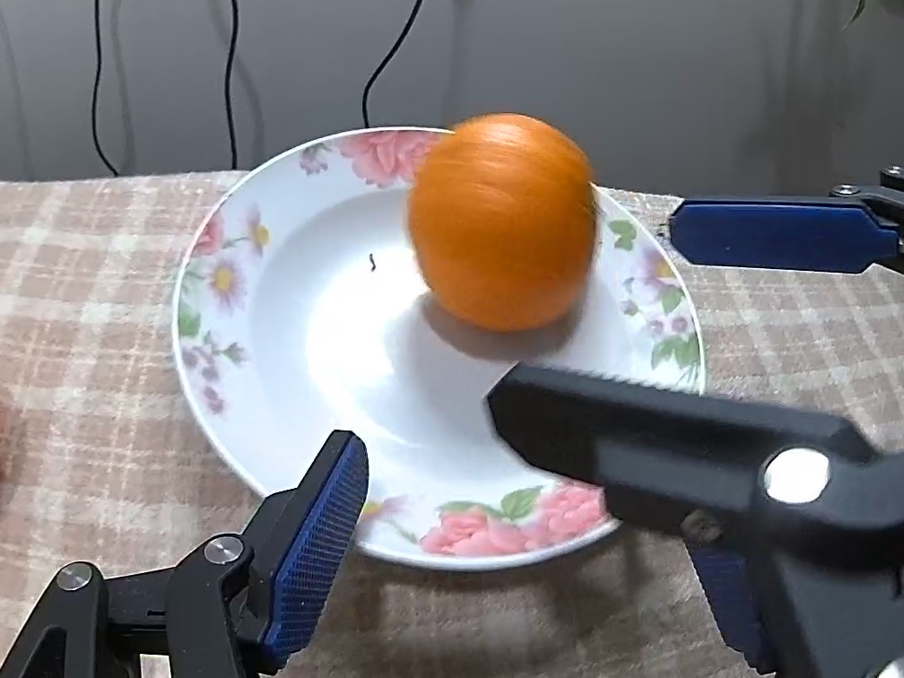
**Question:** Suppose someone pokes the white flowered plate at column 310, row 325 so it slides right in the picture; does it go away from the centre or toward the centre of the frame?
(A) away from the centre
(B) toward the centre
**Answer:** B

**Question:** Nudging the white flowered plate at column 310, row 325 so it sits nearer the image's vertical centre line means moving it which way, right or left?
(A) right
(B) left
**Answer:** A

